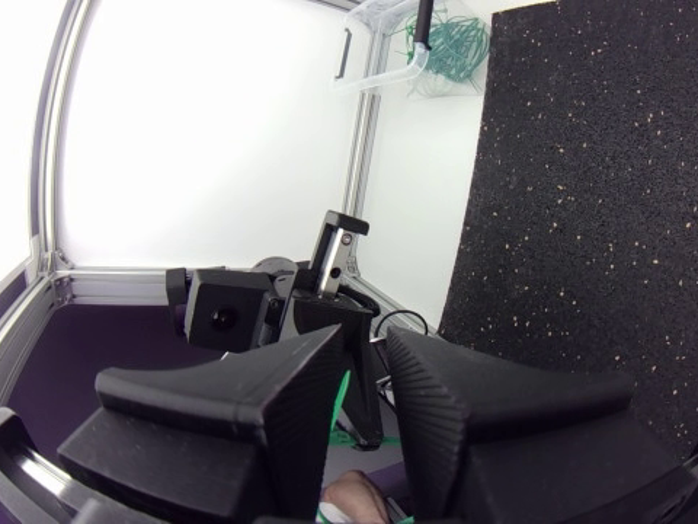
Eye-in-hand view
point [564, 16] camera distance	29.7 centimetres
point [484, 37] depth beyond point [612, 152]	14.4 centimetres
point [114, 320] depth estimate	201.3 centimetres
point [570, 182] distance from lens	34.4 centimetres
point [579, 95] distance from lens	31.2 centimetres
